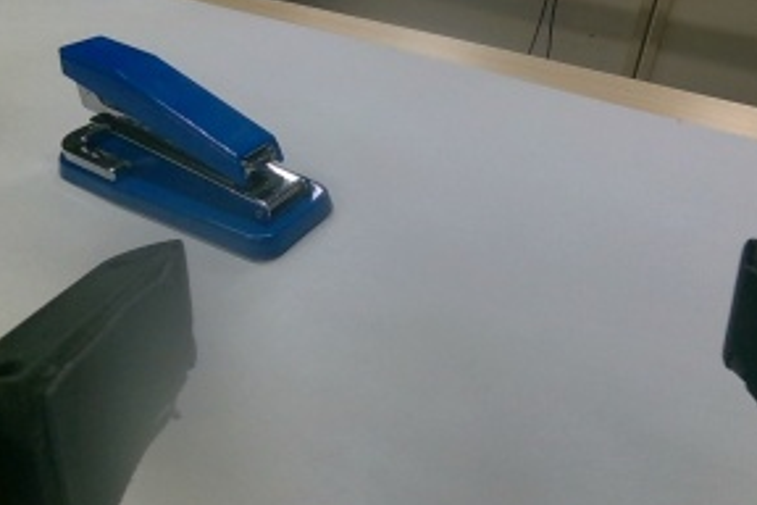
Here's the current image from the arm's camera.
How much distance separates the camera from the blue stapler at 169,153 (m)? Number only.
0.248
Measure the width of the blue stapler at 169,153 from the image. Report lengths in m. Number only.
0.057
